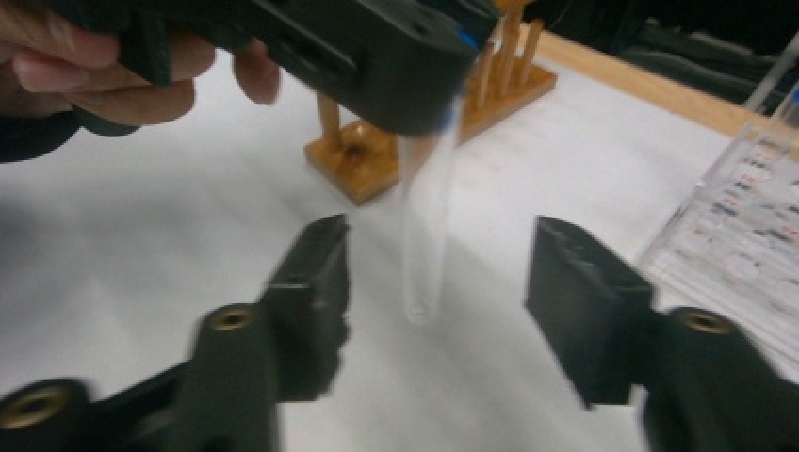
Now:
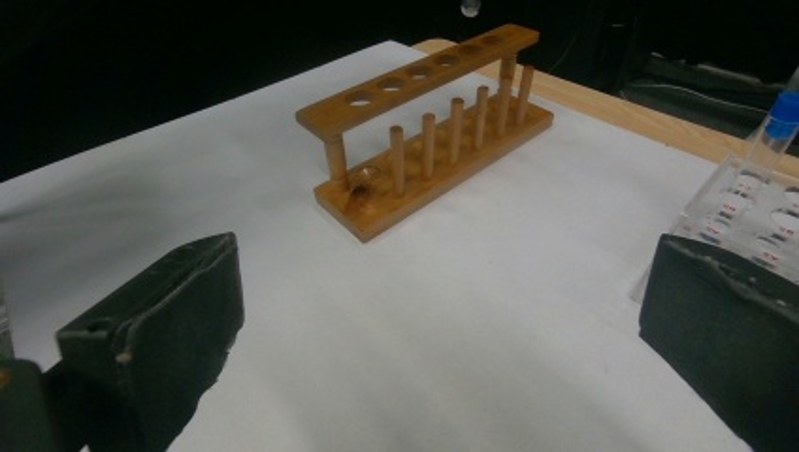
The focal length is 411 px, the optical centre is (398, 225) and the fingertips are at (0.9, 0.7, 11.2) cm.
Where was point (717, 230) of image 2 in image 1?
[734, 202]
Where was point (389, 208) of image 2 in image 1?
[384, 170]
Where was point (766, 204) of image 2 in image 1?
[783, 175]
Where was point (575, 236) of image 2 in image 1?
[578, 204]
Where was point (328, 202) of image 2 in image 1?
[320, 161]
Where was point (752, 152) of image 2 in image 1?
[773, 122]
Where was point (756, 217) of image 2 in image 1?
[774, 189]
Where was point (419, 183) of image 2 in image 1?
[416, 144]
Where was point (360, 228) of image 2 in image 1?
[354, 191]
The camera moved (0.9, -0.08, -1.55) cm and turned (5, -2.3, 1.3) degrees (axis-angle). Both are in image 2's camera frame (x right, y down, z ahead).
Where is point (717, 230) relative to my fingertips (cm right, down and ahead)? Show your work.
Same point in image 1: (734, 202)
Lens distortion: small
With the camera's turn undone = (734, 202) rotated by (-5, 2.3, -1.3) degrees = (762, 230)
Disparity in x = 762 - 717 = 45 px
Pixels from centre = 762 - 398 = 364 px
Depth = (focal length · move right - pixels from centre · move ahead) / disparity = (411 · 0.9 - 364 · (-1.55)) / 45 = (369.9 - (-564.2)) / 45 = 934.1 / 45 = 20.8 cm
Right of the camera ≈ 16.3 cm
Down from the camera ≈ 0.3 cm
From the fingertips = (right, down, depth) - fingertips = (16.3, 0.3, 20.8) - (0.9, 0.7, 11.2) = (15.4, -0.4, 9.6) cm
Would the fingertips close on that exact spot? no
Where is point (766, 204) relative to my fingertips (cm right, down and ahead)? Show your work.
Same point in image 1: (783, 175)
Lens distortion: small
With the camera's turn undone = (783, 175) rotated by (-5, 2.3, -1.3) degrees = (811, 201)
Disparity in x = 811 - 766 = 45 px
Pixels from centre = 811 - 398 = 413 px
Depth = (focal length · move right - pixels from centre · move ahead) / disparity = (411 · 0.9 - 413 · (-1.55)) / 45 = (369.9 - (-640.15)) / 45 = 1010.05 / 45 = 22.4 cm
Right of the camera ≈ 20.2 cm
Down from the camera ≈ -1.2 cm
From the fingertips = (right, down, depth) - fingertips = (20.2, -1.2, 22.4) - (0.9, 0.7, 11.2) = (19.3, -1.9, 11.2) cm
Would the fingertips close on that exact spot? no
